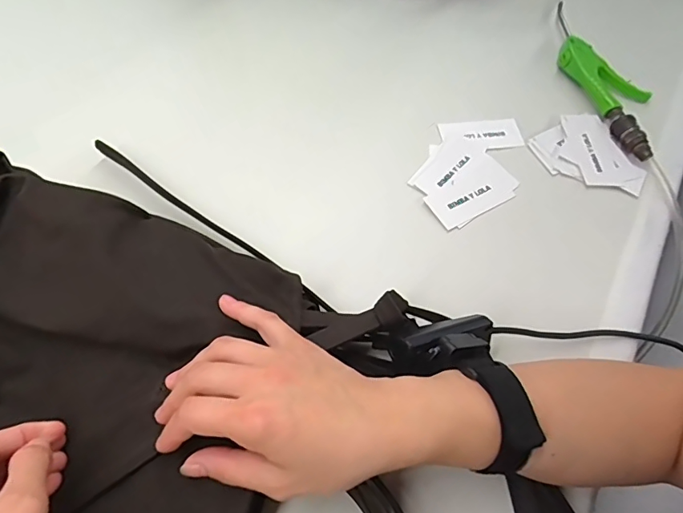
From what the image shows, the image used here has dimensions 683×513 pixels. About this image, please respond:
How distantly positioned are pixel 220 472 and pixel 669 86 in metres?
0.72

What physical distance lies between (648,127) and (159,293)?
0.51 meters

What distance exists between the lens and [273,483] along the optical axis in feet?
0.81

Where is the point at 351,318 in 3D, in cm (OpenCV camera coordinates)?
(0.7, 4.5, 33.3)

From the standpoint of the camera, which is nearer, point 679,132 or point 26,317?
point 26,317

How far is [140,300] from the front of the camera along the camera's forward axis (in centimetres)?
30.4

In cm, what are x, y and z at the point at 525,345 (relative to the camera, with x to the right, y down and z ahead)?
(14.3, 6.9, 35.6)

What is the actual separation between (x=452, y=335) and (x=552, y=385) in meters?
0.07

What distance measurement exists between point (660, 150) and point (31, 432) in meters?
0.58

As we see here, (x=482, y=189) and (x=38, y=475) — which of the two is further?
(x=482, y=189)

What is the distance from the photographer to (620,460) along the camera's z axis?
265 millimetres

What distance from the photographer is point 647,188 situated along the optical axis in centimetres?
46.2

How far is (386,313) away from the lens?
322 millimetres

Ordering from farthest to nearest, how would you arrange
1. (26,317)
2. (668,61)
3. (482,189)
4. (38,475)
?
(668,61), (482,189), (26,317), (38,475)

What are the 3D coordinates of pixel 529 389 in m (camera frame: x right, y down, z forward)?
(0.109, 0.077, 0.267)

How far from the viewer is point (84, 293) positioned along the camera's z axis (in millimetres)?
306

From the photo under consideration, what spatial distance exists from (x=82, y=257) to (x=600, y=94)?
545 millimetres

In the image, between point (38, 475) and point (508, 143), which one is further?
point (508, 143)

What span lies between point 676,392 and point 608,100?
36.7cm

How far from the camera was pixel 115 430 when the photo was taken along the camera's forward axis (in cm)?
29.6

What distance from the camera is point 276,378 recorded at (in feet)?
0.82

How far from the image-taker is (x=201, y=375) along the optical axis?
0.26 meters

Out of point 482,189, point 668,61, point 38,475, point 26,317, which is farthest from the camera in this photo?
point 668,61
